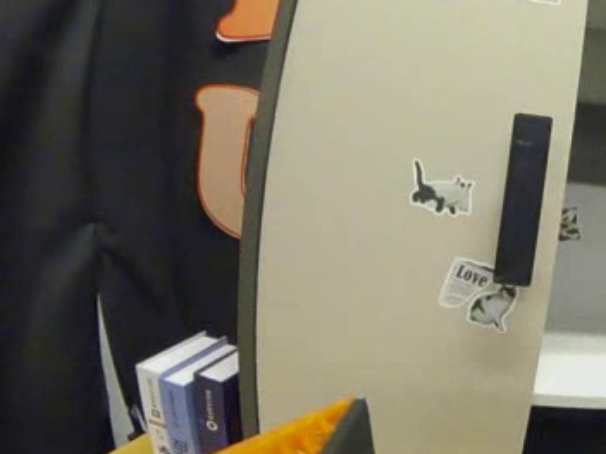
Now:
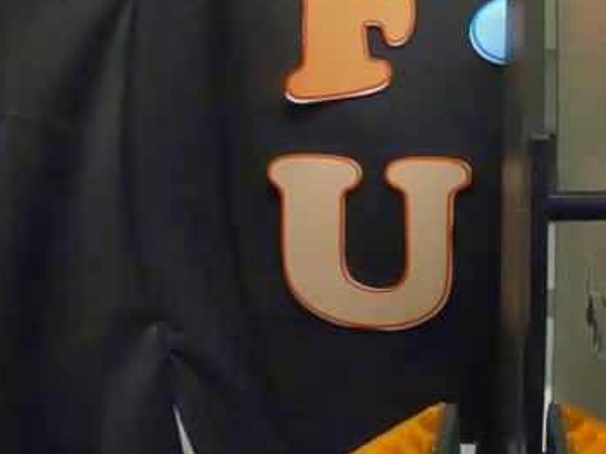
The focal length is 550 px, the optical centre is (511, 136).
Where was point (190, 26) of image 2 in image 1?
out of view
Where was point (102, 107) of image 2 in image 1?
[79, 38]
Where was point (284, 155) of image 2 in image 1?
[210, 85]
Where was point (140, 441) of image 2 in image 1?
[65, 318]
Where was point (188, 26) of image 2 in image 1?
out of view
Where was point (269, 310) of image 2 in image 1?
[185, 220]
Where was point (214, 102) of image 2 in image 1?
[166, 38]
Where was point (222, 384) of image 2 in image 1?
[142, 269]
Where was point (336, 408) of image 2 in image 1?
[225, 299]
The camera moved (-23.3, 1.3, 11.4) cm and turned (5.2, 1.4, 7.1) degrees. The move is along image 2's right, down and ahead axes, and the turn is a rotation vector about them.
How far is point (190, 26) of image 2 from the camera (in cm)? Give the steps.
In image 1: out of view, so can't triangulate
Estimated depth ≈ 78.1 cm
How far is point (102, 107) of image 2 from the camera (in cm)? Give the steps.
In image 1: (79, 38)
Lens distortion: too large to triangulate
Estimated depth ≈ 68.4 cm
